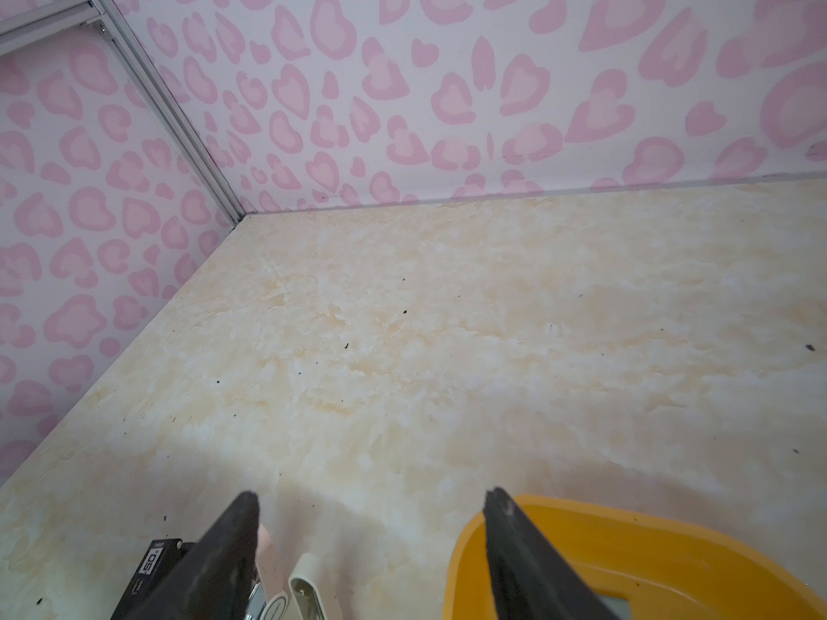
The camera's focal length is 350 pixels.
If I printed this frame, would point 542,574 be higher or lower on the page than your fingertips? In the frame, point 542,574 appears lower than the fingertips.
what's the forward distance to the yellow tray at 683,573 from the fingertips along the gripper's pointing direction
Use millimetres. About 47 mm along the axis.
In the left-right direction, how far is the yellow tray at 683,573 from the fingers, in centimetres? Roughly 17.7 cm right.
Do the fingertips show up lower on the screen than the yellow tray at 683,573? No.
